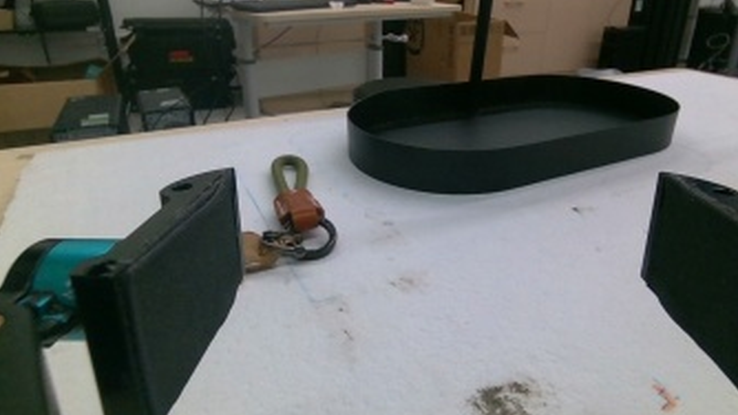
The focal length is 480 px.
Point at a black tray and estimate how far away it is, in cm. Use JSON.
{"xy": [493, 135], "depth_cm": 41.2}
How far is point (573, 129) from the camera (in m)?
0.431
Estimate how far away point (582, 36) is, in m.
3.170
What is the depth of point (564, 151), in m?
0.326
